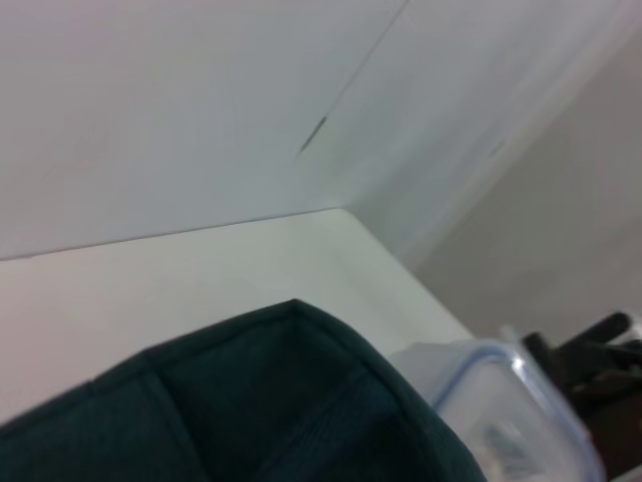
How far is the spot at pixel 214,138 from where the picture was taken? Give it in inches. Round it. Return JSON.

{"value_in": 19}

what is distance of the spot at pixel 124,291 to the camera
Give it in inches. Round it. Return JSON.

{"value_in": 19}

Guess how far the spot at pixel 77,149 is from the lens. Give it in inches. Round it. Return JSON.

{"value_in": 16}

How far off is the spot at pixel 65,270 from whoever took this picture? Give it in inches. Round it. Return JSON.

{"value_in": 18}

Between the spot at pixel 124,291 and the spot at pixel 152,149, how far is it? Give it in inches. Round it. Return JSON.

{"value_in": 5}

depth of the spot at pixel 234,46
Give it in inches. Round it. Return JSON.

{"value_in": 17}

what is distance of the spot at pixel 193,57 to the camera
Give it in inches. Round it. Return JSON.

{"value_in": 16}

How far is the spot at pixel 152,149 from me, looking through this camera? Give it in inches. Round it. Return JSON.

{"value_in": 18}

